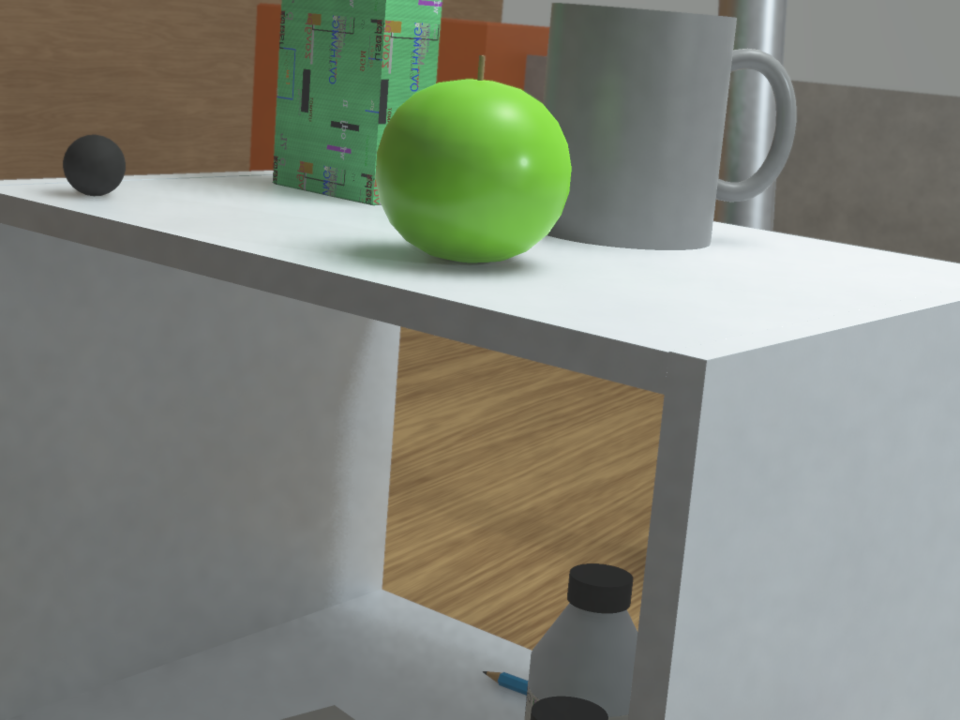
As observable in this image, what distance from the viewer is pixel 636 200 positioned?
708 mm

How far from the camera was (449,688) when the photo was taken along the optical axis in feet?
2.958

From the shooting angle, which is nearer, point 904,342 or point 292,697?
point 904,342

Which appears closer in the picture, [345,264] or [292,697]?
[345,264]

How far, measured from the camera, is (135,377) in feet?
2.756

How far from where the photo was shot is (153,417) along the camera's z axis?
85.6 centimetres

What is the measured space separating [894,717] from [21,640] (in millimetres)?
457

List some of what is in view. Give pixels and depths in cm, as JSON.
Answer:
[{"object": "mug", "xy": [652, 123], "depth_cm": 70.0}]

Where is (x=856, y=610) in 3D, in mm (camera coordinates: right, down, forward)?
(155, 103, 621)

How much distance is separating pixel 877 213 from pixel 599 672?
1.579 meters

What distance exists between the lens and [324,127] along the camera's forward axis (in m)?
0.809

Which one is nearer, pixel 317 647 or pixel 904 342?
pixel 904 342

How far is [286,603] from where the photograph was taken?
3.195 ft

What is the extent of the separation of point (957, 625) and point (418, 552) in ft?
1.708

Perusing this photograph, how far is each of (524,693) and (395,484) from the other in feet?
1.467

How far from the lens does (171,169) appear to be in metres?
3.948

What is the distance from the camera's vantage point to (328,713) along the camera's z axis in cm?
85.2

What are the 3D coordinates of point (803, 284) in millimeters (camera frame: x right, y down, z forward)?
(140, -33, 651)
